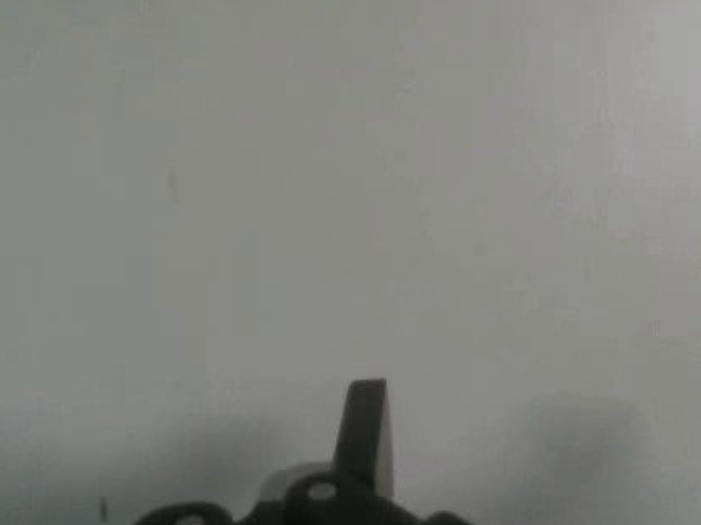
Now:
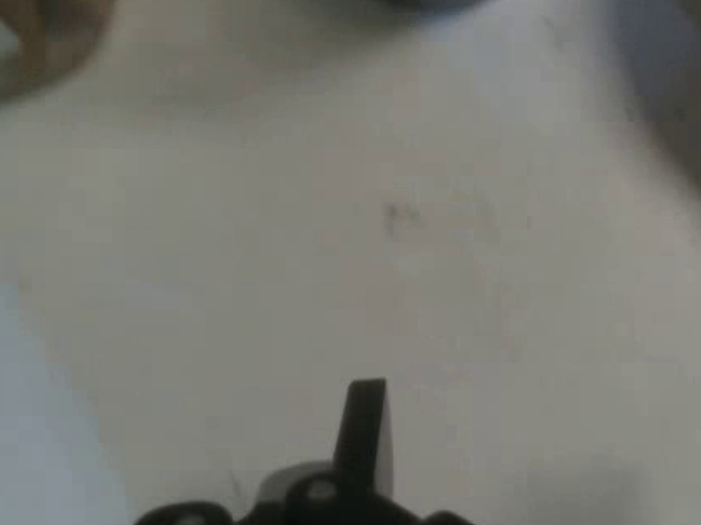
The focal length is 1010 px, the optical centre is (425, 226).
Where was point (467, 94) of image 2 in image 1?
out of view
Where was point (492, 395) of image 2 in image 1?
out of view
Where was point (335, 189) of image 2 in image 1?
out of view
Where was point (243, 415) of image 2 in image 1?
out of view
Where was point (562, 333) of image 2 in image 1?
out of view
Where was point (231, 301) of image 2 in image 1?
out of view
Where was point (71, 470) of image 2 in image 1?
out of view
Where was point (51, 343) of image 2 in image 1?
out of view
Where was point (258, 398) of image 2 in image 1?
out of view
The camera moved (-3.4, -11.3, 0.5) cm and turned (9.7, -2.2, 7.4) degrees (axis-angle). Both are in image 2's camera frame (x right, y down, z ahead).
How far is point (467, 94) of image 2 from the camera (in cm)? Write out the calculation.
In image 1: out of view, so can't triangulate
Depth ≈ 28.5 cm
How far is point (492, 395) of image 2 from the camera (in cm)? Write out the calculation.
In image 1: out of view, so can't triangulate
Depth ≈ 26.8 cm
